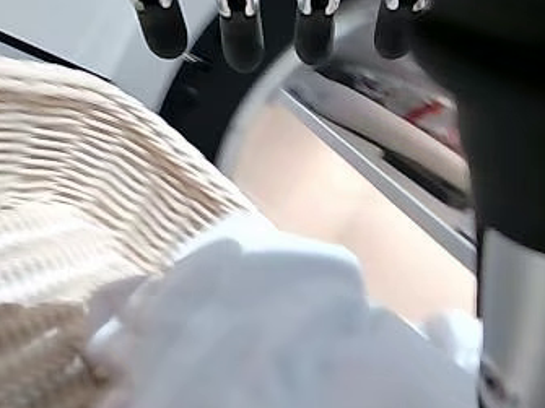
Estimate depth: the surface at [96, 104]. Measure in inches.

10.0 inches.

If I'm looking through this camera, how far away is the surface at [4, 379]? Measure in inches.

6.7 inches.

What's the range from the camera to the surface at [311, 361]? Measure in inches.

7.1 inches.

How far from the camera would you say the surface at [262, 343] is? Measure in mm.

181 millimeters.

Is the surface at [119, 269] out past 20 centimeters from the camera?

Yes.

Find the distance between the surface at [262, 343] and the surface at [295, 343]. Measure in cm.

1.2 centimeters.

